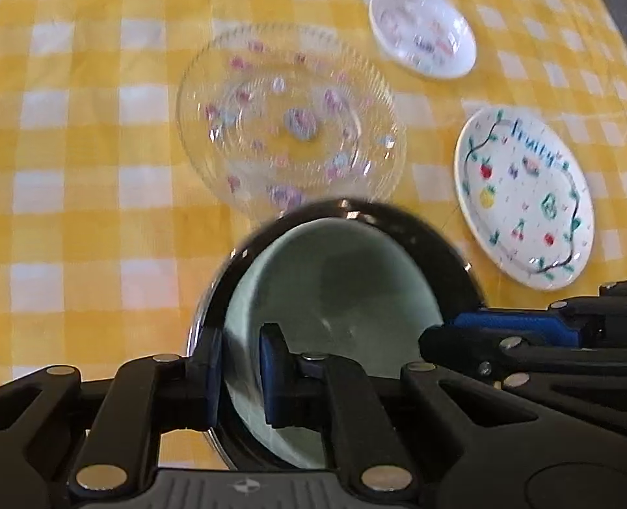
Along the viewing direction, how far away is the surface at (27, 301)?
Answer:
about 23 cm
Distance, the surface at (136, 32) to the surface at (118, 270)?
Answer:
about 16 cm
Which of the surface at (136, 32) or the surface at (77, 242) is the shorter distance from the camera?
Answer:
the surface at (77, 242)
Who is nearer to the camera, the surface at (296, 44) or the surface at (76, 192)?
Answer:
the surface at (76, 192)
